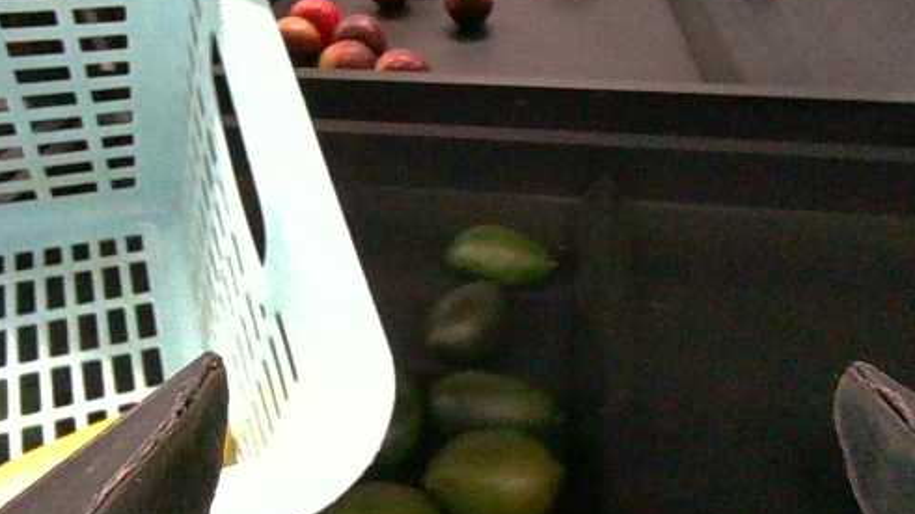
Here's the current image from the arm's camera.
Input: Compute the lateral displacement of the basket seen at column 99, row 99 from the center of the fingertips.
Output: left by 194 mm
Input: How far does the hand need to go straight ahead to be even with the basket seen at column 99, row 99?
Output: 272 mm
Input: What is the distance that the fingertips are from the avocado seen at column 492, row 475?
Output: 389 mm
